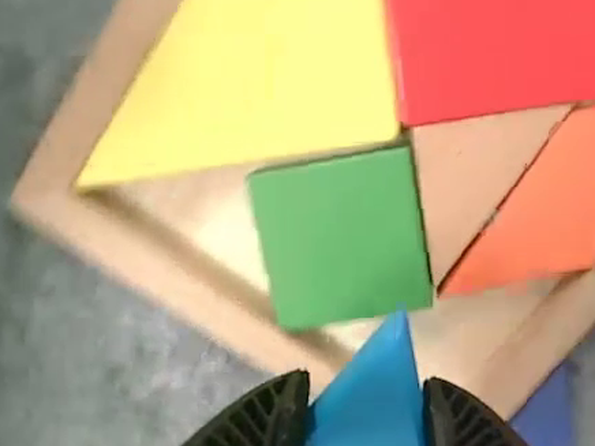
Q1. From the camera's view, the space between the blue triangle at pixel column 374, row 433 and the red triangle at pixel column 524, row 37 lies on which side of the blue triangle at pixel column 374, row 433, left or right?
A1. right

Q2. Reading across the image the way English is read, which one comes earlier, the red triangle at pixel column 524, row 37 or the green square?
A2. the green square

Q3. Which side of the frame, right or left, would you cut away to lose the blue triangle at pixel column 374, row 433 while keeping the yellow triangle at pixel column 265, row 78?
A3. right

